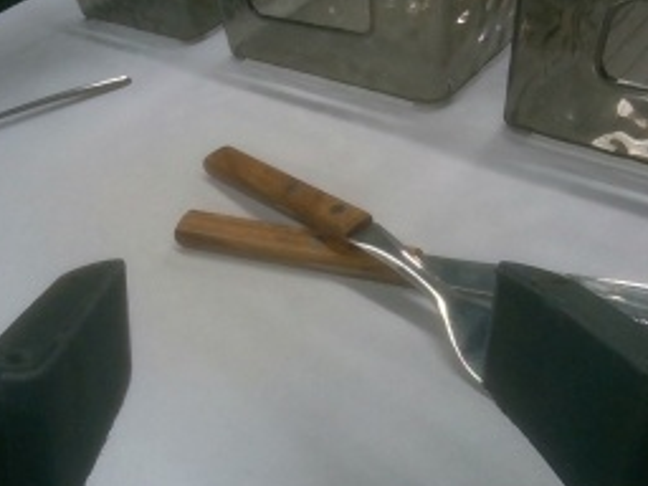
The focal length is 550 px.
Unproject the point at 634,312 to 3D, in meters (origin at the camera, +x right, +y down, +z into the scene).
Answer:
(0.093, 0.021, 0.178)

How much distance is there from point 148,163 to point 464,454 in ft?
0.66

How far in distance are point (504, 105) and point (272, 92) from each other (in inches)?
4.91

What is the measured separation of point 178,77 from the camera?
1.106 ft

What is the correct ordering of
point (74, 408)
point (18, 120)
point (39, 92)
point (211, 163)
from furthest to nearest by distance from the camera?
point (39, 92), point (18, 120), point (211, 163), point (74, 408)

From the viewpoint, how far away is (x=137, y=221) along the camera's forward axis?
241 millimetres

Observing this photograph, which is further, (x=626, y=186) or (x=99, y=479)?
(x=626, y=186)

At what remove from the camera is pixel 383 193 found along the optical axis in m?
0.23

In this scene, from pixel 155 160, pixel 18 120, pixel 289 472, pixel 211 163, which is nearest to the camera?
pixel 289 472

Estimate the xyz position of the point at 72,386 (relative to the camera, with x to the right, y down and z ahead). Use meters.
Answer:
(-0.033, 0.019, 0.068)

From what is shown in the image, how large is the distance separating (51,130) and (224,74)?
0.358 feet

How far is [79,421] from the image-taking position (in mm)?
71

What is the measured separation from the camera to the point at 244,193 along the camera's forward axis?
246 mm

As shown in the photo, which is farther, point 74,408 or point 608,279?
point 608,279

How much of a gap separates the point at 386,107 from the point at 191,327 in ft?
0.49

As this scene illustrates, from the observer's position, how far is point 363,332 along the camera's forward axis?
7.26 inches

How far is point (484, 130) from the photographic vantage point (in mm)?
254

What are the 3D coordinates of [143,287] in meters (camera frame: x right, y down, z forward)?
(-0.072, 0.018, 0.212)

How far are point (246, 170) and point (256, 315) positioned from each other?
7.0 centimetres

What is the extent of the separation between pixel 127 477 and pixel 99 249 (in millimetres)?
108

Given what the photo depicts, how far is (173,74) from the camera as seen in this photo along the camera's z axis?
34.2cm

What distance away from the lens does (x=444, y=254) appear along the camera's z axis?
0.673 feet

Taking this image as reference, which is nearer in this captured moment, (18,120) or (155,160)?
(155,160)
